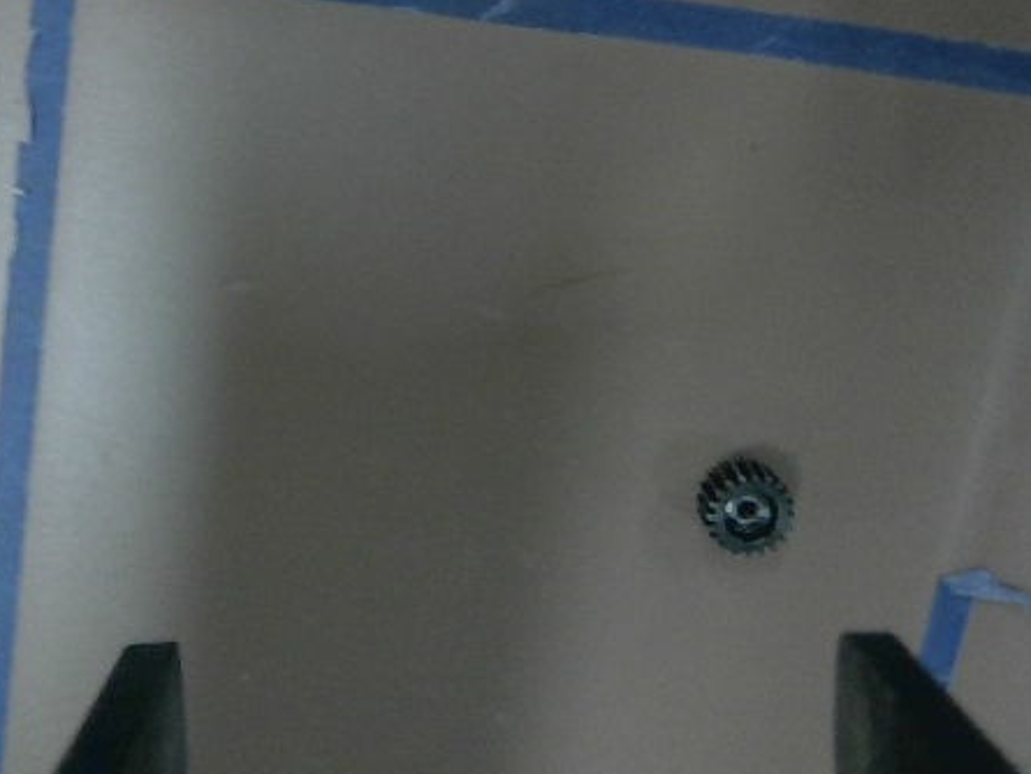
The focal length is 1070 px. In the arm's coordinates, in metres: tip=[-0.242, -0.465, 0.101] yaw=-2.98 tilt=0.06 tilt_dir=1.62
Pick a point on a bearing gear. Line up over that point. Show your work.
Bearing gear: at (744, 504)
Going straight down, the gripper lands at: (474, 434)
Gap right in the image ≈ 0.066 m
Gap up in the image ≈ -0.019 m
Image right, in the arm's axes = (cos(yaw), sin(yaw)) = (cos(-2.98), sin(-2.98)) = (-0.987, -0.161)
Image up, in the arm's axes = (-sin(yaw), cos(yaw)) = (0.161, -0.987)
Move = gap right × image right + gap up × image up = 0.066 × (-0.987, -0.161) + (-0.019) × (0.161, -0.987) = (-0.068, 0.008) m
Target = tip + move = (-0.242, -0.465) + (-0.068, 0.008) = (-0.310, -0.457) m
Distance to move = √((-0.068)² + 0.008²) = 0.068 m
Lined up before moving (within 0.02 m)? 0.068 ≥ 0.02, so no
